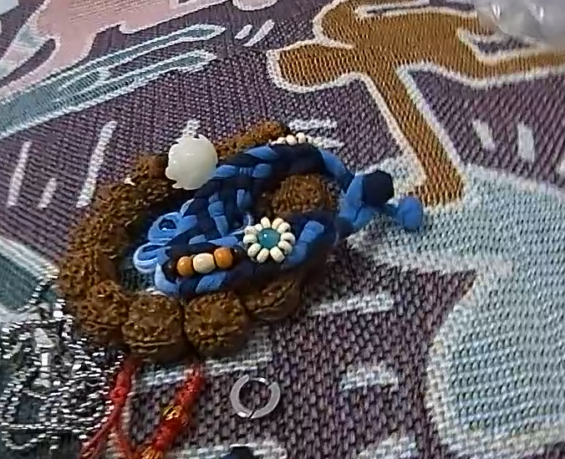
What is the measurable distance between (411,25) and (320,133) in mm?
113

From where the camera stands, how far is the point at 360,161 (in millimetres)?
195

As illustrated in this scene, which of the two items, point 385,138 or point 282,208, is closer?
point 282,208

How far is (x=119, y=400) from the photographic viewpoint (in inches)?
5.17

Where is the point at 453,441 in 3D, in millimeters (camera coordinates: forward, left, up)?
(117, -46, -50)

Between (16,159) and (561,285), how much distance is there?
25.0cm

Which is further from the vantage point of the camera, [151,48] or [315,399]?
[151,48]

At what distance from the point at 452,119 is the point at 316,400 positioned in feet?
0.440

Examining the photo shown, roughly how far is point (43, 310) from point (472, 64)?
22.1 cm

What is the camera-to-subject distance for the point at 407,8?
0.284 m

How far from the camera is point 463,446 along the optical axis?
0.381 ft

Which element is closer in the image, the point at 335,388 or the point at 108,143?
the point at 335,388

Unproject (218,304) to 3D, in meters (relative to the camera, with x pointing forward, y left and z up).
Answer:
(0.136, 0.017, -0.020)

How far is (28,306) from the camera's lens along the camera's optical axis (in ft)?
0.544

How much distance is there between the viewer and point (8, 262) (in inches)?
7.37

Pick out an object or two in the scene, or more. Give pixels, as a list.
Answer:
- brown seed bracelet [138, 309]
- small ring [255, 398]
- blue braided bracelet [221, 235]
- silver chain [47, 393]

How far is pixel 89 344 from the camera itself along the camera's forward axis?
0.473 feet

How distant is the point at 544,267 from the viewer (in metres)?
0.150
